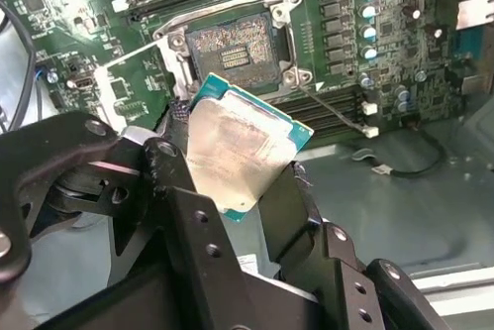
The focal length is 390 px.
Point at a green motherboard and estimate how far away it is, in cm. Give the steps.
Pixel: (337, 20)
Opposite edges: (35, 39), (452, 39)
Apparent size = 452 − 35 = 417 px
Real size ≈ 29.2 cm
Distance = focal length × real size / apparent size = 390 × 29.2 / 417 = 27.3 cm
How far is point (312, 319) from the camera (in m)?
0.085
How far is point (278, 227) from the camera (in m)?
0.138
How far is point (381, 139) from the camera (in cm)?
31.0
